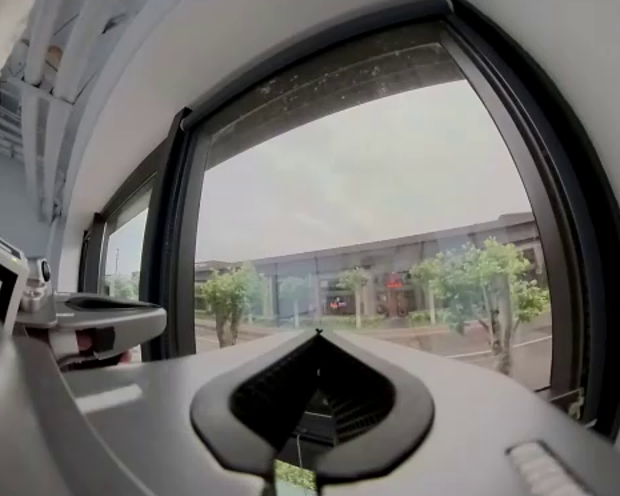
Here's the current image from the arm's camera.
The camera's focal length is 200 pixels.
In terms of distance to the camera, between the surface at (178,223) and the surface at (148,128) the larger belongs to the surface at (148,128).
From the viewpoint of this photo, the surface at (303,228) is 38.6 centimeters away.
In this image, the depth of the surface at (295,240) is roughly 39.3 centimeters.
